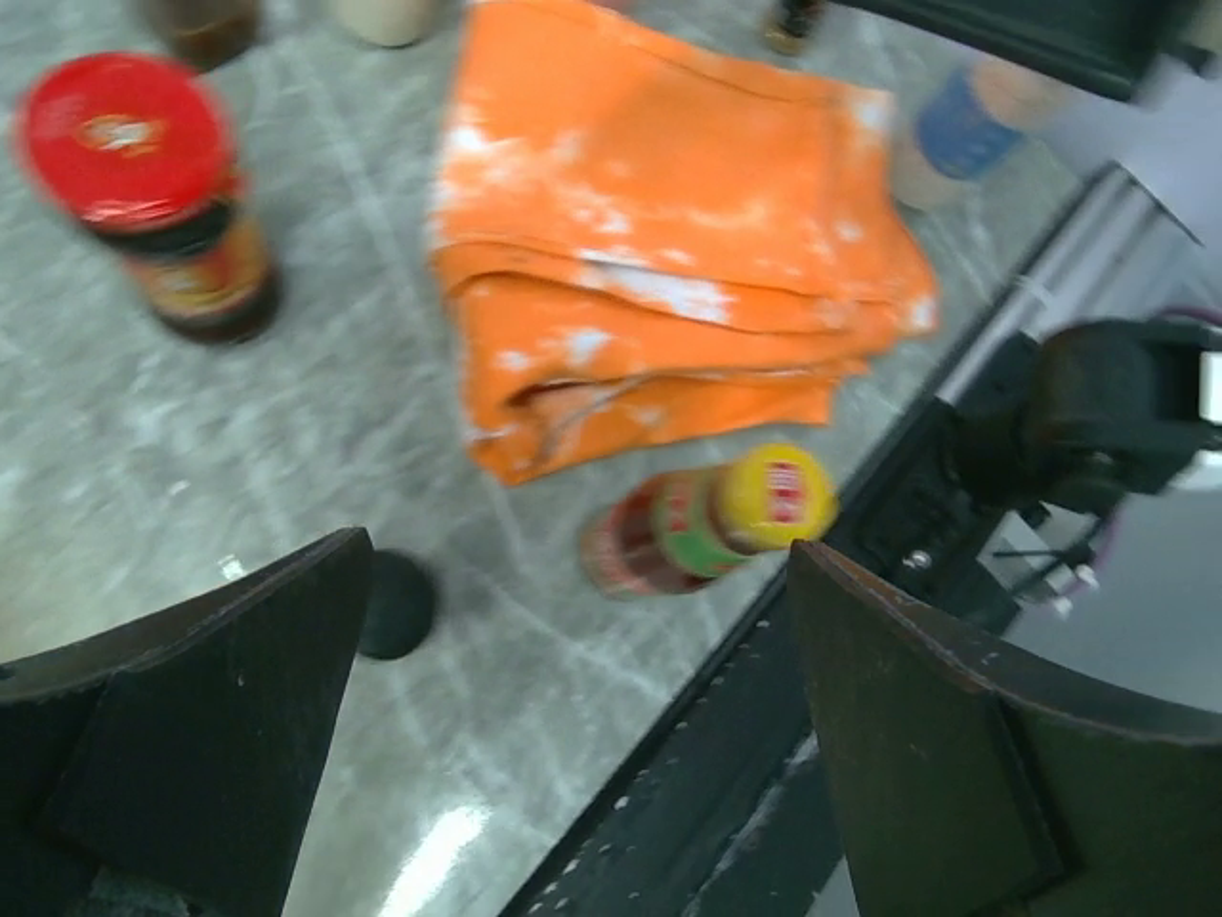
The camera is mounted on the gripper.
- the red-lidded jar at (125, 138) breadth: 0.058 m
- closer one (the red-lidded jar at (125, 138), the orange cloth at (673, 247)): the red-lidded jar
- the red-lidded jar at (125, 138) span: 0.135 m
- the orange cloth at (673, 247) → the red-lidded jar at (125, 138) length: 0.257 m
